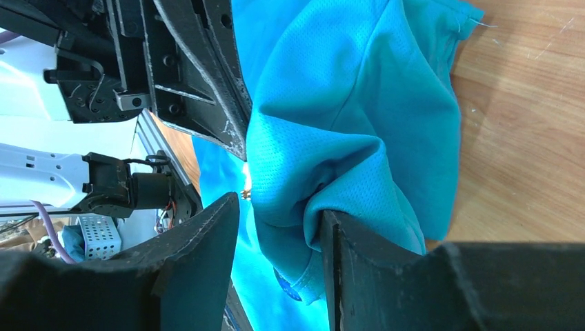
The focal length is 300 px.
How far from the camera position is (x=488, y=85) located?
0.17 meters

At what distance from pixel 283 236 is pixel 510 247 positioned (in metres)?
0.10

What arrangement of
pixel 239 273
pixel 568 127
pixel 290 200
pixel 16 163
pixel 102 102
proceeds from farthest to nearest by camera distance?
pixel 16 163 → pixel 239 273 → pixel 102 102 → pixel 568 127 → pixel 290 200

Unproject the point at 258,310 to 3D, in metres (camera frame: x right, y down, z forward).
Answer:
(-0.030, 0.142, 0.285)

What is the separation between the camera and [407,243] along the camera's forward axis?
0.12 metres

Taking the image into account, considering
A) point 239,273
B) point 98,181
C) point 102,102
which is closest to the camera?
point 102,102

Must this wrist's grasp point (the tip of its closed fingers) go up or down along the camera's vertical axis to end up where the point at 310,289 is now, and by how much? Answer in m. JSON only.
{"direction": "down", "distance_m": 0.039}

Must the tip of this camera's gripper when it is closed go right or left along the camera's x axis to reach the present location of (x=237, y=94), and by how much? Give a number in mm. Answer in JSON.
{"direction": "left", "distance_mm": 21}

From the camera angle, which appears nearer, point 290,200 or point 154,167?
point 290,200

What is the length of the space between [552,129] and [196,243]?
0.18 metres

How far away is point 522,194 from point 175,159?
0.51 meters

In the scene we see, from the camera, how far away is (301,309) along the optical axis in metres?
0.26

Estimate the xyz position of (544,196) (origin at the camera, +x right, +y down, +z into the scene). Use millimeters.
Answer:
(129, 16, 149)

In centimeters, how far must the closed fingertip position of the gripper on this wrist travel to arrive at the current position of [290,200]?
2.9

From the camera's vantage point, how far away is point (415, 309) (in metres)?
0.04

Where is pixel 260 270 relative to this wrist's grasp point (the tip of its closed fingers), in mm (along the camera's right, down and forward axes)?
(-24, 92, 154)

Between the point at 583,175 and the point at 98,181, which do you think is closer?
the point at 583,175

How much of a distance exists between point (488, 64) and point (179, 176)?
0.47 meters

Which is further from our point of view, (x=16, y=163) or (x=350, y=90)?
(x=16, y=163)

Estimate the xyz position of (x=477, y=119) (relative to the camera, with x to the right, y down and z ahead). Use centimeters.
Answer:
(11.1, -2.6, 17.3)

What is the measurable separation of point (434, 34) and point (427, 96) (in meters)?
0.04

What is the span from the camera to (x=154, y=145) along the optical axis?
62.3 centimetres

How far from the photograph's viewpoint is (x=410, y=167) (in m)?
0.18

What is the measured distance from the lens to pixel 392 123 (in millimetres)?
169

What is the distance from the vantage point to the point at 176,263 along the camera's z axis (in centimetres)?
7.1

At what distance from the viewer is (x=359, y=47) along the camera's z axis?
0.439 ft

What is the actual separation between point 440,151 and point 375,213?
84mm
